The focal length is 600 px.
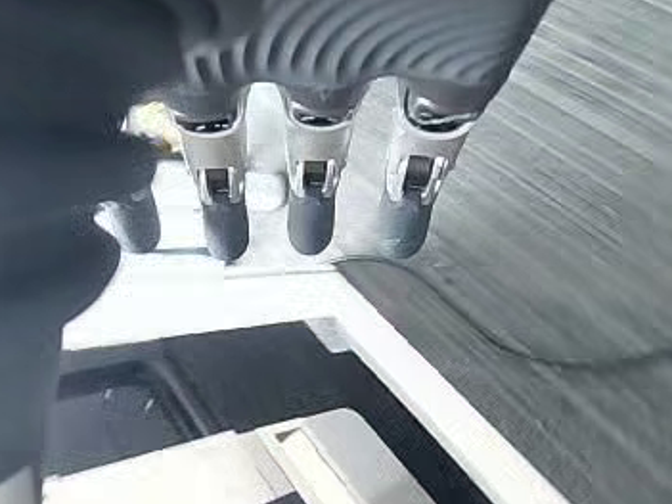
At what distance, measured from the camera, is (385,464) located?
0.497 meters

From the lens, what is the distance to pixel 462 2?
8.7 cm

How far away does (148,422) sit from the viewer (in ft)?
1.375

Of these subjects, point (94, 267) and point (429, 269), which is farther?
point (429, 269)

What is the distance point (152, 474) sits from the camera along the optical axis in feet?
1.252

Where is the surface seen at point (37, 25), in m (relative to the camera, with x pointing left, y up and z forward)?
(0.023, 0.018, 0.047)

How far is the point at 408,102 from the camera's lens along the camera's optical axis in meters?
0.130

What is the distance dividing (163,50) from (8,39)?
21 millimetres

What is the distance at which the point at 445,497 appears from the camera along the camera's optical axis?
50.8 centimetres

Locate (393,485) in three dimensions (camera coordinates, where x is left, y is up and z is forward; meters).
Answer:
(-0.047, -0.189, 0.480)

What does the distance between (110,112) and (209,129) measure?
0.292 ft

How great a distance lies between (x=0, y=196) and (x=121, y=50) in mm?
18

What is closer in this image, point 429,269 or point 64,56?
point 64,56

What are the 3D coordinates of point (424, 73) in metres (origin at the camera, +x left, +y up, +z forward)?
(-0.013, 0.028, 0.103)

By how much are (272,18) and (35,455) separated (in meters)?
0.063

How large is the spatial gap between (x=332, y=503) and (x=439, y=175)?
339 millimetres

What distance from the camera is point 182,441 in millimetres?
420

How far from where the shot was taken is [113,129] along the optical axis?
6.2 centimetres

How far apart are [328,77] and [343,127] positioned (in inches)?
2.48

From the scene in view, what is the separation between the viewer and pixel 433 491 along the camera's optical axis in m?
0.505
